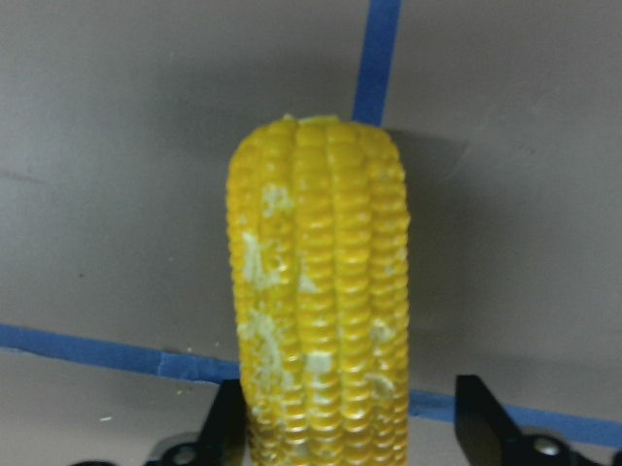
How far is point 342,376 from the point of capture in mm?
109

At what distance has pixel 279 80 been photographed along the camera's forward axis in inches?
5.76

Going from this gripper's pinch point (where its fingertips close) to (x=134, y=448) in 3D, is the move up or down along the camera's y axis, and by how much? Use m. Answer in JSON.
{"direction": "down", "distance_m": 0.021}

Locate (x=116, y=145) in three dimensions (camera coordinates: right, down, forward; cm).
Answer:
(-6.7, -2.9, 15.1)

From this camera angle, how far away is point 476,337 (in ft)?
0.51

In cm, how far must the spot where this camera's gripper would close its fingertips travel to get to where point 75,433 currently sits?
10.2

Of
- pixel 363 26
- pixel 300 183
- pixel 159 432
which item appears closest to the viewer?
pixel 300 183

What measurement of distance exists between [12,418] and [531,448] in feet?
0.57

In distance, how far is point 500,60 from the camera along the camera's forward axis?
14.3 centimetres

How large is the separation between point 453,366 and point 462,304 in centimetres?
2.3

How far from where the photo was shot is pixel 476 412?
11.9cm

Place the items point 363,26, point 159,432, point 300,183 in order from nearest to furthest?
1. point 300,183
2. point 363,26
3. point 159,432

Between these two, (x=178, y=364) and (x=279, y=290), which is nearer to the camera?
(x=279, y=290)

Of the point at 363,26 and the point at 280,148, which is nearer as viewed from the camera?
the point at 280,148

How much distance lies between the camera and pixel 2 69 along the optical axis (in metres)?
0.15

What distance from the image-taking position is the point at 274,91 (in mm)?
147

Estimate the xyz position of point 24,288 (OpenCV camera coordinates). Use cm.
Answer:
(-10.3, 2.0, 15.8)

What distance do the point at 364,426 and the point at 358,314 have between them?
0.03 meters

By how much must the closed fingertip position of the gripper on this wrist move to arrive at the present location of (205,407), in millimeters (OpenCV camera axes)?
(-51, 5, 2)

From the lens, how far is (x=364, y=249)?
0.345ft

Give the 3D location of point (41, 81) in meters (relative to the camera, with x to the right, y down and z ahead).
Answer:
(-0.091, -0.050, 0.149)

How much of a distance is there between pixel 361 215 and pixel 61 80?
0.375 feet

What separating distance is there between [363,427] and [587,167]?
0.360ft

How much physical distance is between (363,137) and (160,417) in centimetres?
12.6

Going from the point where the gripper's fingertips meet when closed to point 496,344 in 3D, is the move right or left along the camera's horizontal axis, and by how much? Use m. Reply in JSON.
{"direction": "right", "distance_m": 0.051}

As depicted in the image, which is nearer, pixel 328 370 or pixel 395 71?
pixel 328 370

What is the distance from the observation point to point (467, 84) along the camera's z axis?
145mm
